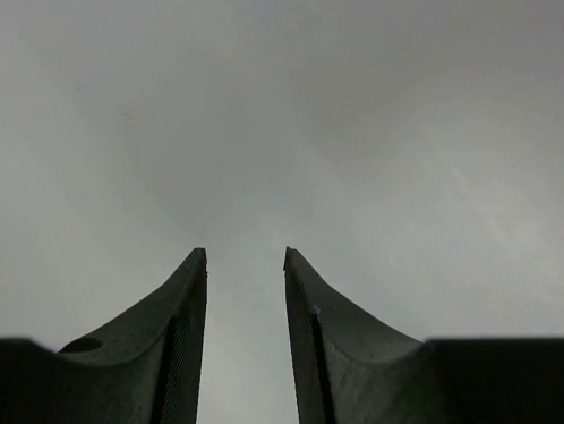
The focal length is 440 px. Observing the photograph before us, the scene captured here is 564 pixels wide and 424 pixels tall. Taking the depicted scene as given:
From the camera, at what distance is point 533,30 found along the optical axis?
0.622ft

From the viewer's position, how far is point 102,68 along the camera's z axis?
23.3 centimetres

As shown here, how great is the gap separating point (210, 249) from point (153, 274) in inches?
1.63

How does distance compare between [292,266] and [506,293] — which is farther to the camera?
[506,293]

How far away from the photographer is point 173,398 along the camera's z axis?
0.244 feet

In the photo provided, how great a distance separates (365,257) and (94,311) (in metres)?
0.173

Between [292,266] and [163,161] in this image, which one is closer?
[292,266]

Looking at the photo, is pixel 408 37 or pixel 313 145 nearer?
pixel 408 37

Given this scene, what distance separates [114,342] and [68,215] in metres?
0.218

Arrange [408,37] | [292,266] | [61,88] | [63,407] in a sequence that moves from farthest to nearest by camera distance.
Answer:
[61,88] > [408,37] > [292,266] > [63,407]

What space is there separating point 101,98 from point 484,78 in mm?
194

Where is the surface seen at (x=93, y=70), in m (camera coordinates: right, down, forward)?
(-0.104, -0.078, 0.235)

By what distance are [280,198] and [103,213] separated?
0.109 metres

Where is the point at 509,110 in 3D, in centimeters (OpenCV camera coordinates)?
(10.0, -4.5, 19.9)

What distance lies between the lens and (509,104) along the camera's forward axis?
0.199 meters

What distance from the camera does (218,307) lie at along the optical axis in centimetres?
25.7

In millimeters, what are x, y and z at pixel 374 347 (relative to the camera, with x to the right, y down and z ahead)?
(15, 22, 72)

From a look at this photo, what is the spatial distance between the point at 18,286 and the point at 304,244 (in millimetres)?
198

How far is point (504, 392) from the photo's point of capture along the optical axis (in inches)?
1.32

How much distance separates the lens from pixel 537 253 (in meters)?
0.213

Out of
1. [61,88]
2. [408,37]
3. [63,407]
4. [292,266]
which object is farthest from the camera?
[61,88]

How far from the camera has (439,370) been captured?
3.4 centimetres

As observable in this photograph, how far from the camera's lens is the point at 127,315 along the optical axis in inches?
3.51
